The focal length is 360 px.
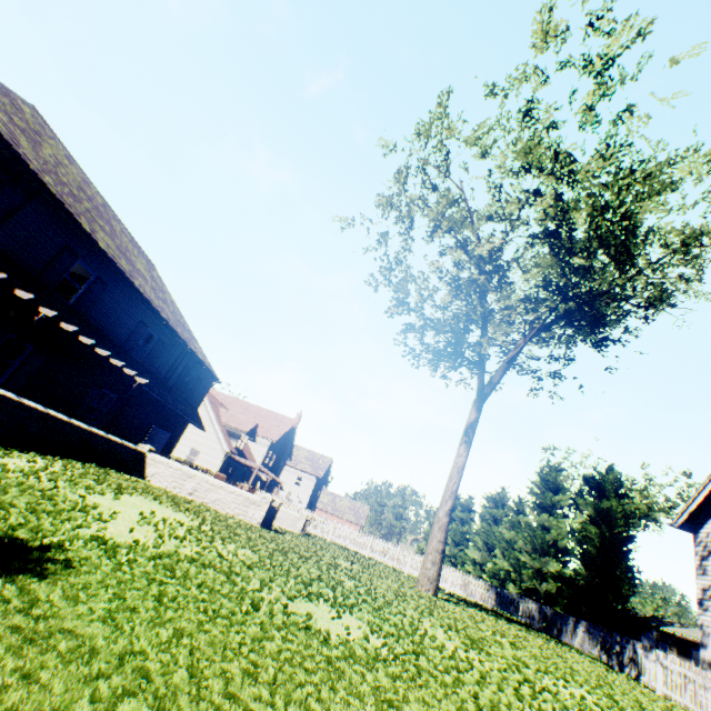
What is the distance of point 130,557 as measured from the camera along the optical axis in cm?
456

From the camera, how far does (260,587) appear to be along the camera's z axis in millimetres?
5312

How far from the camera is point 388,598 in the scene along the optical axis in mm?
8328

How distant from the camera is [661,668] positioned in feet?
40.5

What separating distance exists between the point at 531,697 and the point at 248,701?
182 inches

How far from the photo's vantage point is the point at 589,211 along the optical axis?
41.5 ft

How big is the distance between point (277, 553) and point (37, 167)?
1415cm

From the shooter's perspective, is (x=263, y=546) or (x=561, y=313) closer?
(x=263, y=546)

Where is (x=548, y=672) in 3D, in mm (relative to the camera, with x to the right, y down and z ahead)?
(3575, 5883, 6594)

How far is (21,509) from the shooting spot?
499cm

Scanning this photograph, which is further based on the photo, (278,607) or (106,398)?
(106,398)

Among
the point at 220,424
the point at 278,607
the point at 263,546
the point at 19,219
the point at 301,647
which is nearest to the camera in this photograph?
the point at 301,647

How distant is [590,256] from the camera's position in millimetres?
15148

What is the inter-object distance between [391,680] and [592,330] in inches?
793

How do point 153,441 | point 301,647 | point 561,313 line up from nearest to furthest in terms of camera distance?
point 301,647 → point 561,313 → point 153,441

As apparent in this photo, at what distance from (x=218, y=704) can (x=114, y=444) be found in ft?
36.2

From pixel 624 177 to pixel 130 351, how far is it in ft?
73.3

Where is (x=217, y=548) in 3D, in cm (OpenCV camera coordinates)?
(-255, 356, 657)

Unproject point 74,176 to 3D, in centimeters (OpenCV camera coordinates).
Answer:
(-1237, -791, 1567)

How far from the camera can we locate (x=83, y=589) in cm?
355

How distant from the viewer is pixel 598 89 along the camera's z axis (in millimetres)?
11930

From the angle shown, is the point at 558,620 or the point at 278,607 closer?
the point at 278,607

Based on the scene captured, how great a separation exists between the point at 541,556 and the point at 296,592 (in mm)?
32587
